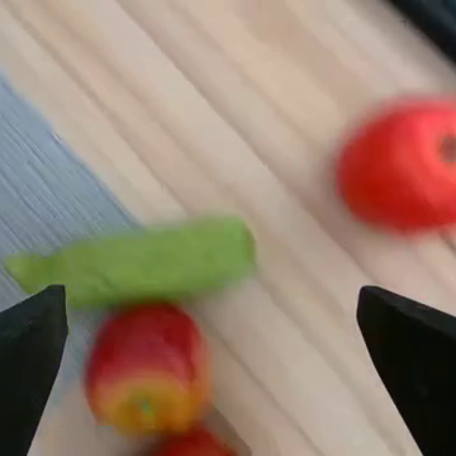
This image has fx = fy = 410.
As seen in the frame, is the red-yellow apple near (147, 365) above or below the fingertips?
In the frame, the red-yellow apple near (147, 365) is below the fingertips.
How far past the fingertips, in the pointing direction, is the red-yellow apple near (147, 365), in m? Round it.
Approximately 0.05 m.
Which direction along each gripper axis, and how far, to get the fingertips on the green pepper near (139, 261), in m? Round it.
Move the gripper 0.03 m to the left, 0.03 m down and 0.09 m forward.
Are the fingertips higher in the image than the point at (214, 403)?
Yes.
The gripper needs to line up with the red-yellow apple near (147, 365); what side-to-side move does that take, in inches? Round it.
That's 1 in to the left.
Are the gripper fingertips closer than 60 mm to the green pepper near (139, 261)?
No
